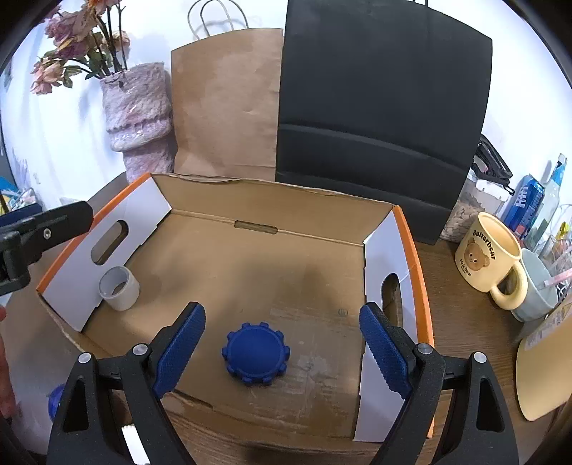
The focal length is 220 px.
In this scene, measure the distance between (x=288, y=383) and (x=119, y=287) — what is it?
205mm

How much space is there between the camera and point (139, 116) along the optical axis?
25.2cm

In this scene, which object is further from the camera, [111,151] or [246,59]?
[111,151]

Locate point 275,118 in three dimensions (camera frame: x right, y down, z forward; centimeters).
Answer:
(-1.0, -16.7, 26.3)

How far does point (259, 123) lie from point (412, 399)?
0.315 meters

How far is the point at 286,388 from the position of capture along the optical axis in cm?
14.4

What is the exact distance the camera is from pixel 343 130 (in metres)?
0.218

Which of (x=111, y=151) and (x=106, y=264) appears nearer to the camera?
(x=106, y=264)

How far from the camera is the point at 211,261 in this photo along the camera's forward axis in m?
0.236

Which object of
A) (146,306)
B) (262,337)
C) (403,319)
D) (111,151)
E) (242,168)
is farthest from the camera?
(111,151)

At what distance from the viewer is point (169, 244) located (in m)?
0.251

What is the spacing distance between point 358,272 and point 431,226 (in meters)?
0.140

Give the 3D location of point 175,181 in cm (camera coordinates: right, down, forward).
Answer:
(-14.1, -8.0, 25.7)

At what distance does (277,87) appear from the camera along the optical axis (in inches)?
9.41

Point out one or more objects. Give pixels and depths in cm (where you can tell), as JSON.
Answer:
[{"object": "tape roll", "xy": [119, 288]}, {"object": "grey cup", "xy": [536, 293]}, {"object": "yellow bear mug", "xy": [490, 258]}, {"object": "blue knobbed lid", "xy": [256, 356], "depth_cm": 14.9}, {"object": "box", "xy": [271, 264], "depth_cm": 23.7}]

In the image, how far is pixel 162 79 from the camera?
0.838ft

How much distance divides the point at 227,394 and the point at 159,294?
12.3cm

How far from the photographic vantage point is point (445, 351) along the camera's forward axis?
159mm
